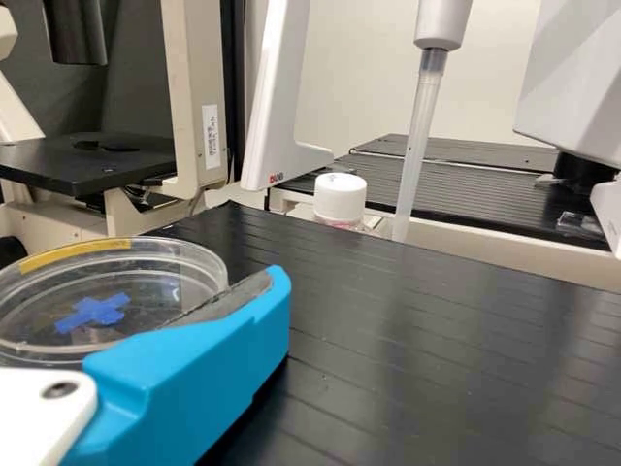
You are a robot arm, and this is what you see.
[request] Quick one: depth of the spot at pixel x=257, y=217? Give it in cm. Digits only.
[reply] 35.7
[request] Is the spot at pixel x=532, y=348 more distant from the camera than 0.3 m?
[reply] Nope
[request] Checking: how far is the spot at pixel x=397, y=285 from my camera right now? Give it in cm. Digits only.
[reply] 25.1
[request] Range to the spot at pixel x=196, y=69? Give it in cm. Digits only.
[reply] 35.0
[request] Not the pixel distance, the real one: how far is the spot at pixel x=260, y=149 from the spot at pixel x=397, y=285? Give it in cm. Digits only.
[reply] 20.6
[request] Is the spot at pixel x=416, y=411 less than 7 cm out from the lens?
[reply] Nope
